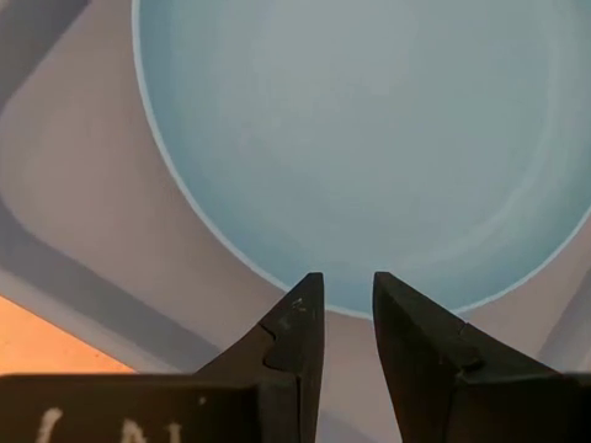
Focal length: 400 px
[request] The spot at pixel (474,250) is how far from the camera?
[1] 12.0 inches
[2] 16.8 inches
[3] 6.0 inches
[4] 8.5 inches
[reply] 4
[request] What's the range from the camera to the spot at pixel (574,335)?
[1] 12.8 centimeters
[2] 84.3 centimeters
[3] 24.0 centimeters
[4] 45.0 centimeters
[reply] 3
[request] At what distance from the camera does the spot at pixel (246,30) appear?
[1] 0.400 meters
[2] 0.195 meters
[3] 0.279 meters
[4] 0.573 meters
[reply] 2
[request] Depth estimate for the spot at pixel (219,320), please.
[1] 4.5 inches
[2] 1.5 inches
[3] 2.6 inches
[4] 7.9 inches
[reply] 4
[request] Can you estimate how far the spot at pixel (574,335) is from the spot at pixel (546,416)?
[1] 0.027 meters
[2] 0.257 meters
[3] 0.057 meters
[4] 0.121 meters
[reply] 2
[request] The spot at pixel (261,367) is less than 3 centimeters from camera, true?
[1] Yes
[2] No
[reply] 2
